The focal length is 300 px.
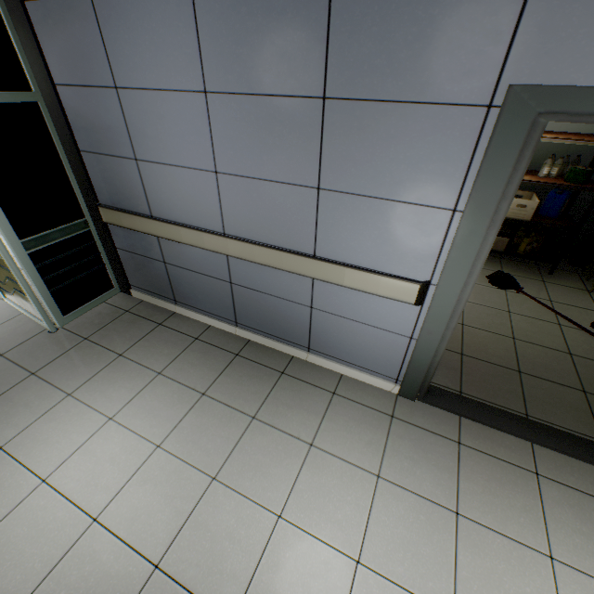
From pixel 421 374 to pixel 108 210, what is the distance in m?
3.22

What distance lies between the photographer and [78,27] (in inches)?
80.6

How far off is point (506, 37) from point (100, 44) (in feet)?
8.04

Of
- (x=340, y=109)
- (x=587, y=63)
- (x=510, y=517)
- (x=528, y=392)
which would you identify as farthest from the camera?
(x=528, y=392)

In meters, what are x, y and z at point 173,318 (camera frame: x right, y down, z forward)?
(-1.38, 0.24, 3.32)

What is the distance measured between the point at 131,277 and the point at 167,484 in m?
2.36

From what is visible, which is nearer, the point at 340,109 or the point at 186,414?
the point at 340,109

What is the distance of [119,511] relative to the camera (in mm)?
1845

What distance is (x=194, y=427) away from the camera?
7.54 ft

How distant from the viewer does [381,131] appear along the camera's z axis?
160cm

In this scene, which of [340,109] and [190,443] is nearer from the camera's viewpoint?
[340,109]

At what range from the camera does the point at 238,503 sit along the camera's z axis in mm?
1896

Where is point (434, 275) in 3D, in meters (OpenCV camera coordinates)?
(0.88, -0.14, 1.90)

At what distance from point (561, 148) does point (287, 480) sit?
5.33 metres

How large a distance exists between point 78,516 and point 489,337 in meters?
3.78

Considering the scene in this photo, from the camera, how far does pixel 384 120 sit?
1569 millimetres

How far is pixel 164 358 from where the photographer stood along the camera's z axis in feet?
9.34

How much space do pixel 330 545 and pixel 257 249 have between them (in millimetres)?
1989

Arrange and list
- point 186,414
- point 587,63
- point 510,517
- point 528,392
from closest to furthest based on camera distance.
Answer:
point 587,63, point 510,517, point 186,414, point 528,392

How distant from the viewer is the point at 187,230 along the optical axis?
256cm

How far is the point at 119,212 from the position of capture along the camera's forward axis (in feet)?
9.28

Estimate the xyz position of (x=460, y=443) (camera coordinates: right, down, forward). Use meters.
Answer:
(1.24, 1.10, 2.24)
